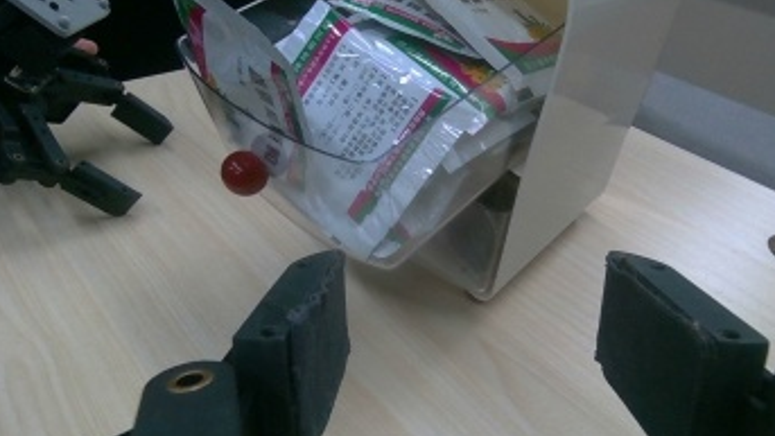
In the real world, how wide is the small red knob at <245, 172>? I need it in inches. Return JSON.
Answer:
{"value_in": 0.6}
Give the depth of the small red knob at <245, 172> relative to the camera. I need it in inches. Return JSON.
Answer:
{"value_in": 7.2}
